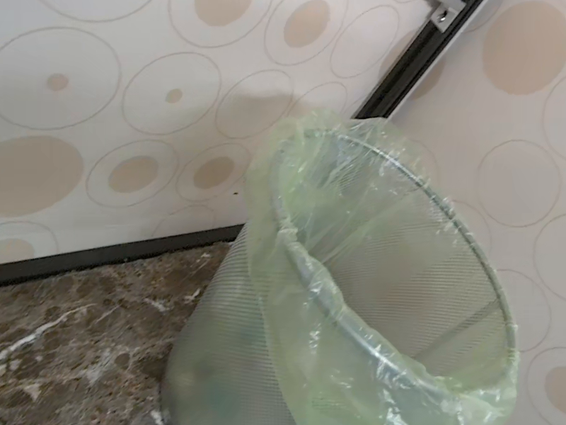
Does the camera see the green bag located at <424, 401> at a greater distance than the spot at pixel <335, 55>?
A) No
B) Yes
A)
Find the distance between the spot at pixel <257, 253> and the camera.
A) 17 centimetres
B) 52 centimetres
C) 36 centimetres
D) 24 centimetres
C)
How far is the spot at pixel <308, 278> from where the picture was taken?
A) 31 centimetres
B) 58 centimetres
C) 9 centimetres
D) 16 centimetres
A)
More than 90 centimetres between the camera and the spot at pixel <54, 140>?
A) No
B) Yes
A)
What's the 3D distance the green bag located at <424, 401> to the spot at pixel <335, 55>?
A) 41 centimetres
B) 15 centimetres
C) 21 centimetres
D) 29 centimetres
A)
